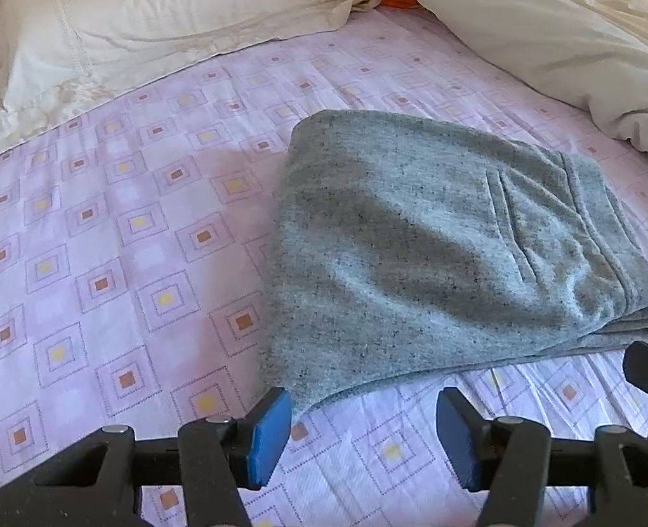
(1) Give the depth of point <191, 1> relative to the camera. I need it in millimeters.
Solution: Close to 562 mm.
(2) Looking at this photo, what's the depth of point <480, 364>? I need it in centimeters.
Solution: About 30.5 cm from the camera.
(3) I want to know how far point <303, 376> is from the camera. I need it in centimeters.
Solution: The depth is 25.8 cm.
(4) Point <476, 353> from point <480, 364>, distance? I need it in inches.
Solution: 1.3 in or so.
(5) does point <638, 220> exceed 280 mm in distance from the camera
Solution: yes
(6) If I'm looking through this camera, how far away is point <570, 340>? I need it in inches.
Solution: The depth is 12.6 in.
